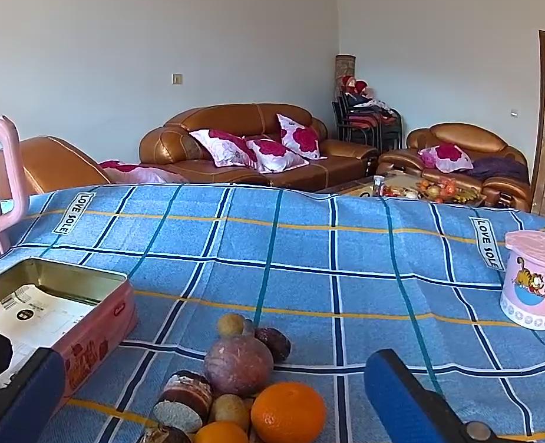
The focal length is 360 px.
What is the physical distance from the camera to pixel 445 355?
278 millimetres

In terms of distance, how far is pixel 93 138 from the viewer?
2305 mm

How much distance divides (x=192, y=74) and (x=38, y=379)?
10.112ft

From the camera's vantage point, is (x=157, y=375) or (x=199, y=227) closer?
(x=157, y=375)

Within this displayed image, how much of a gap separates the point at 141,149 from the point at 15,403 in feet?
8.975

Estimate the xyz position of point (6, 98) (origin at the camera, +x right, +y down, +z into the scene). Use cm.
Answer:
(-164.2, -83.2, 174.5)

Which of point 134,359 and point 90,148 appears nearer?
point 134,359

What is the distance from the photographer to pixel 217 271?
406 millimetres

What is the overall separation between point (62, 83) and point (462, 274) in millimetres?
2504

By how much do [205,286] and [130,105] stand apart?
248.7 centimetres

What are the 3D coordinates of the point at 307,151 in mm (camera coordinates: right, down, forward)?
(316, -610, 3108)

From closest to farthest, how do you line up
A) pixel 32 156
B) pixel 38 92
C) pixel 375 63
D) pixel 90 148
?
pixel 32 156 < pixel 38 92 < pixel 90 148 < pixel 375 63

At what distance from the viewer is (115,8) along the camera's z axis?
2152 mm

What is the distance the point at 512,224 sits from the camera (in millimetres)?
471

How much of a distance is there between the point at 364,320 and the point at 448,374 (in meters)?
0.103

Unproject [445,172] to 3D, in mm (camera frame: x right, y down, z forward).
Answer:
(1565, -448, 2971)

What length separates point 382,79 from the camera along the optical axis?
407.5 centimetres

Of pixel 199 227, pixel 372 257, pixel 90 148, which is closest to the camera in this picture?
pixel 372 257

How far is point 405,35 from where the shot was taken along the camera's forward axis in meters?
3.728

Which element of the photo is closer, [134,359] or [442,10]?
[134,359]

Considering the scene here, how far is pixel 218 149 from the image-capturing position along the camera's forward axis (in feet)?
7.928

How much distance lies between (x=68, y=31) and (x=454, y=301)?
2625mm

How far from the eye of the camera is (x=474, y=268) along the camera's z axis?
41.9 cm
